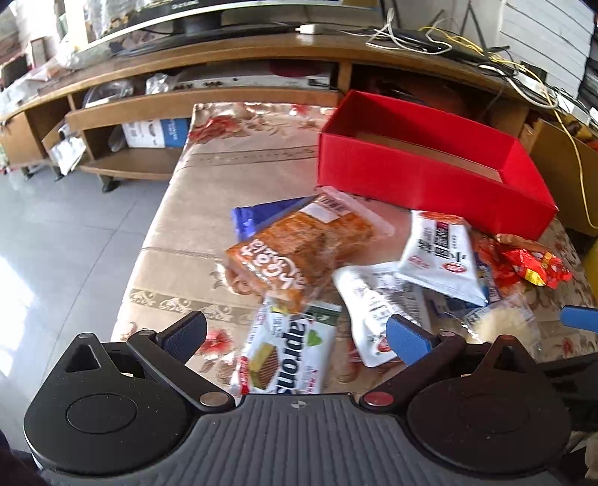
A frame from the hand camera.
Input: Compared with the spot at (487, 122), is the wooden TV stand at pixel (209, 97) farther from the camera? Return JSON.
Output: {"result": false}
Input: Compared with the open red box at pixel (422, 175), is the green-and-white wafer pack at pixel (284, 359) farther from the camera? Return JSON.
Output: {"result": false}
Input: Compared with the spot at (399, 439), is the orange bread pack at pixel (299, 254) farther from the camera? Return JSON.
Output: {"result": true}
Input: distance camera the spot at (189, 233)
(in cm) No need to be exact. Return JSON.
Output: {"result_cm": 26}
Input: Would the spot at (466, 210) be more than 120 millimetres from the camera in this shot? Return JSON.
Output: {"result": true}
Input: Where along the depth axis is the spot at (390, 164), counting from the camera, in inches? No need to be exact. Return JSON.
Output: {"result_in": 10}
